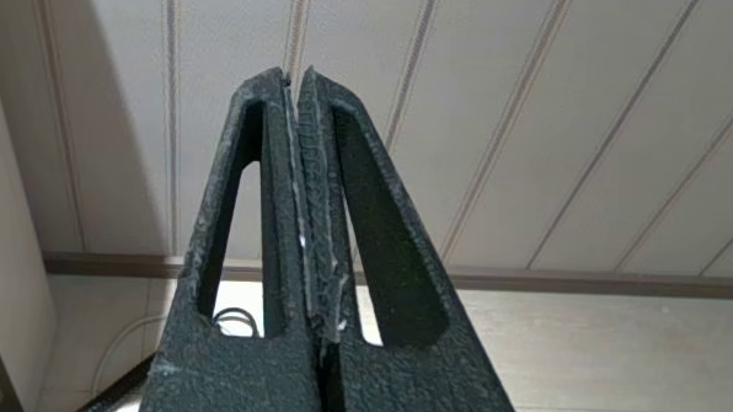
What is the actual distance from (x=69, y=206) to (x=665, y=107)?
70.1 cm

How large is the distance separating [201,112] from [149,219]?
0.241 m

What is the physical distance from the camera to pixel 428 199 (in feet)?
3.202

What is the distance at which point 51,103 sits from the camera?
815mm

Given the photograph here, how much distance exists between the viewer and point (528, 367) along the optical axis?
1.119 meters

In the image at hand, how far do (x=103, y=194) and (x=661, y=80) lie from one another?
0.640 meters

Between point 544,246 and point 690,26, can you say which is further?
point 544,246

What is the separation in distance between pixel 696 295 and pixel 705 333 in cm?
5.2

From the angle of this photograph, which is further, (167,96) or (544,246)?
(544,246)

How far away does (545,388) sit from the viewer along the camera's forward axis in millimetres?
1106

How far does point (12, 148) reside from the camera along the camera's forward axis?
875 millimetres

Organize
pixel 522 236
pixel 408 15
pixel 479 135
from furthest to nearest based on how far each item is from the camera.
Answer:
pixel 522 236 > pixel 479 135 > pixel 408 15

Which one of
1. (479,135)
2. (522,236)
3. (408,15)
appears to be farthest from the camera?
(522,236)

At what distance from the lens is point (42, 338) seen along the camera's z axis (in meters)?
0.980

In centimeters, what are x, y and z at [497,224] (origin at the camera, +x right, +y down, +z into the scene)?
(15.3, 2.0, 101.4)

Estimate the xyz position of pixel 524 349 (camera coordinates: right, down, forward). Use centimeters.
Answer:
(20.2, 19.0, 113.1)

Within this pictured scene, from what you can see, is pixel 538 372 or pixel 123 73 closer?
pixel 123 73

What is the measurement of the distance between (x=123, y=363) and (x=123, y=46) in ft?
1.601

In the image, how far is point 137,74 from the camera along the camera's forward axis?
0.784m

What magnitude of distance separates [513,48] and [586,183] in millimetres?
242

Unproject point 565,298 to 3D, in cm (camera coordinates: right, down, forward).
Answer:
(26.7, 12.5, 118.2)

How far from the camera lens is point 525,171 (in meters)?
0.924

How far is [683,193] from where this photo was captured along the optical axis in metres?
0.956
